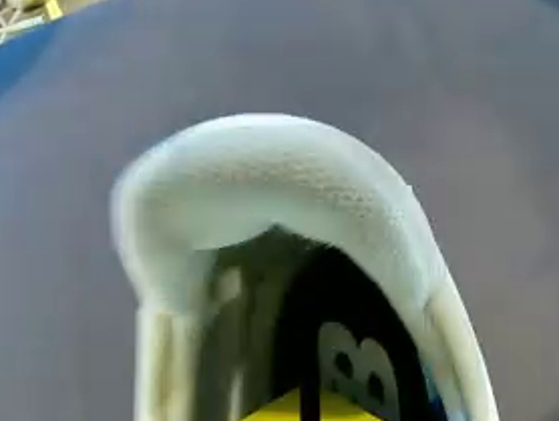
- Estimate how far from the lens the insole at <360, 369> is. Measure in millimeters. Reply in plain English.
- Depth: 96 millimetres.
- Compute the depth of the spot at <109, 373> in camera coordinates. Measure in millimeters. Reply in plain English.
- The camera is 166 millimetres from the spot at <109, 373>.
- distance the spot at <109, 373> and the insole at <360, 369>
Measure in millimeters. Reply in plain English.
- ~122 millimetres
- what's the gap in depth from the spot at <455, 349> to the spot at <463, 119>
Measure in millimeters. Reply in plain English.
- Estimated 118 millimetres.
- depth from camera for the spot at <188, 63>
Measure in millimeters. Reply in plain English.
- Depth: 219 millimetres.
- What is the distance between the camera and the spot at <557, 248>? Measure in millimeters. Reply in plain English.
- 154 millimetres, roughly.
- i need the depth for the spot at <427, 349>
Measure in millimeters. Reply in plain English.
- Looks like 67 millimetres.
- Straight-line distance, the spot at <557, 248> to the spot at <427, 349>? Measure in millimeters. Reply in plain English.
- The distance is about 129 millimetres.
